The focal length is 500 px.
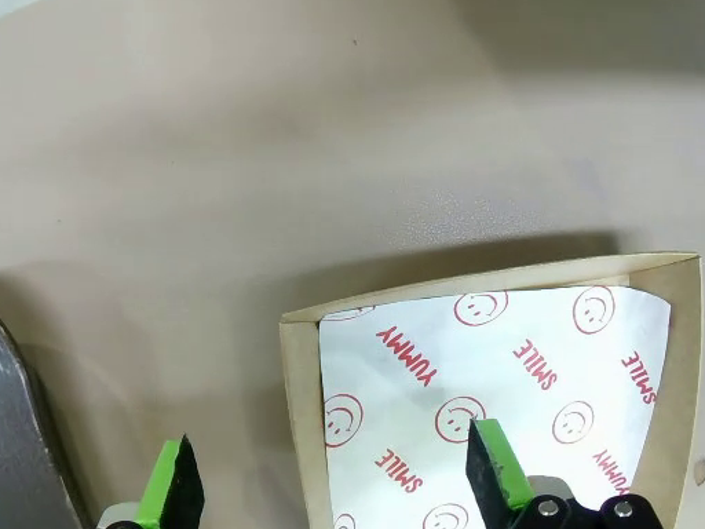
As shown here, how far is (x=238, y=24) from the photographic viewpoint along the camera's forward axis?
0.15m

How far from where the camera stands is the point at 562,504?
0.09m

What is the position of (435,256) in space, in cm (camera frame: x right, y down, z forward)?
(2.7, -0.3, 15.9)

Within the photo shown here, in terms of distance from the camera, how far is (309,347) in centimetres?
15.9

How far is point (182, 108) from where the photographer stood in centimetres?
15.1

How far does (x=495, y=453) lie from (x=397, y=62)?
4.72 inches

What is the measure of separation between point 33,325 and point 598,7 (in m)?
0.24

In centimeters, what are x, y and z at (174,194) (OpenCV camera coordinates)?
(-5.8, -2.3, 15.4)

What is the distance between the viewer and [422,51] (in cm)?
15.2

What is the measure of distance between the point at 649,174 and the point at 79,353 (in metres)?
0.22

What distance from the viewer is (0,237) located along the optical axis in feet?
0.50

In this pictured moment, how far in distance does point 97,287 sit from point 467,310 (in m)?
0.12

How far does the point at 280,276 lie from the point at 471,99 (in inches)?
3.33

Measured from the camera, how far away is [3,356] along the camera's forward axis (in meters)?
0.15

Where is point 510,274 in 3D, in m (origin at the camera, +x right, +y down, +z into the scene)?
(0.049, 0.003, 0.151)

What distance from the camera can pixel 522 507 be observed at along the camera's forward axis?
0.310 ft

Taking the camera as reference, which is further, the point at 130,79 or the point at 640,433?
the point at 640,433

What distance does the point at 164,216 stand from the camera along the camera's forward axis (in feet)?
0.51

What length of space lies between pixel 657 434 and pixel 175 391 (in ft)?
0.60
